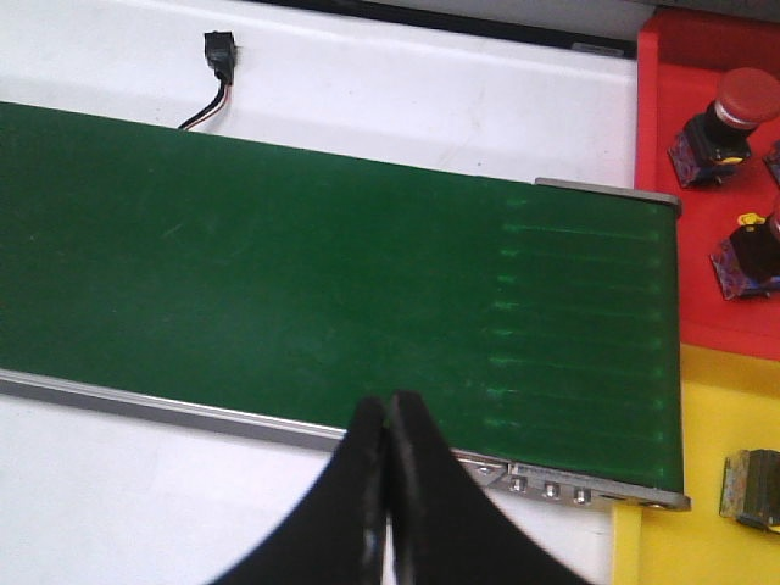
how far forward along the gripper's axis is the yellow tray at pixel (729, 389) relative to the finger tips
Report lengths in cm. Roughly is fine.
roughly 21cm
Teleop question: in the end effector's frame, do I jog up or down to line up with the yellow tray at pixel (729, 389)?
down
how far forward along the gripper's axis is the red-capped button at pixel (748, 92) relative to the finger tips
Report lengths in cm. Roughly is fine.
roughly 26cm
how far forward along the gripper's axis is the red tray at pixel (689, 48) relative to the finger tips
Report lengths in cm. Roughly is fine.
roughly 37cm
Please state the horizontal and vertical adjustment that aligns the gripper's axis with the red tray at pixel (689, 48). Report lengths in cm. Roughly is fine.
right 21cm, up 7cm
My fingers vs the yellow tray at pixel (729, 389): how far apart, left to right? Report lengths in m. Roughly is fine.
right 0.19m
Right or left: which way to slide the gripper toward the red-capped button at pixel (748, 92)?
right
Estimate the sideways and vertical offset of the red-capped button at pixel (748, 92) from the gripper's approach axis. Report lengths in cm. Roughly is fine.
right 20cm, up 5cm
